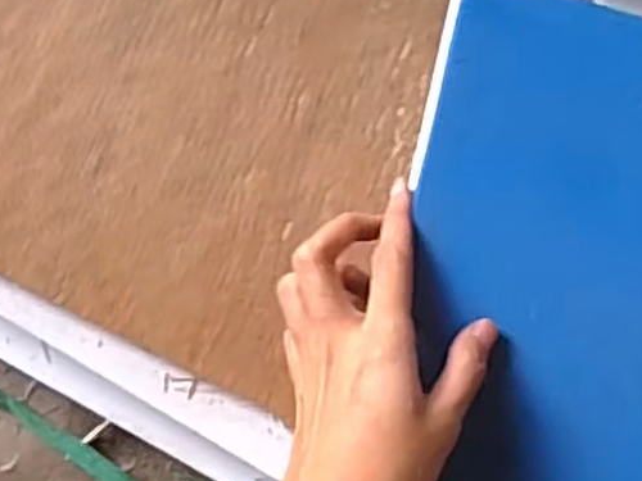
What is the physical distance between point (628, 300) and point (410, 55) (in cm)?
14.7

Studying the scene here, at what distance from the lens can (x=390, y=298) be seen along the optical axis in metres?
0.376

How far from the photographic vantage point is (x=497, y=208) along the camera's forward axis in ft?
1.343

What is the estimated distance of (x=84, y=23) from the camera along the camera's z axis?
1.407ft

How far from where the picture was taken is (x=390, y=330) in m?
0.366

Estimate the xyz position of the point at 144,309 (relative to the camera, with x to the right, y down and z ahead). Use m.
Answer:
(-0.080, 0.031, 0.421)

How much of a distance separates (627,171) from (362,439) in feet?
0.551

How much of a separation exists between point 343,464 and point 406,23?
20.7cm

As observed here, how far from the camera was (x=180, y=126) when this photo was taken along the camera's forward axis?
429 mm

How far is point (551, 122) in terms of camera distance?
1.345 ft

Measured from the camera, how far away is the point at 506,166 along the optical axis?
410 millimetres

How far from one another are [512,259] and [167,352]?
15.9 centimetres

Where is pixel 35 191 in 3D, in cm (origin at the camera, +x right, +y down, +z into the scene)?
(-12.9, -2.2, 42.4)

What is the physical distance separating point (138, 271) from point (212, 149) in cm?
6.5

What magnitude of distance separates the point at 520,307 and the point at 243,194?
0.134 metres

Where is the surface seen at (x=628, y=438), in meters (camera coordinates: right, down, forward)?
(0.131, 0.084, 0.397)

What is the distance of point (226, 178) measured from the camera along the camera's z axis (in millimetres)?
428

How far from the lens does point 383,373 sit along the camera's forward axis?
1.166 feet
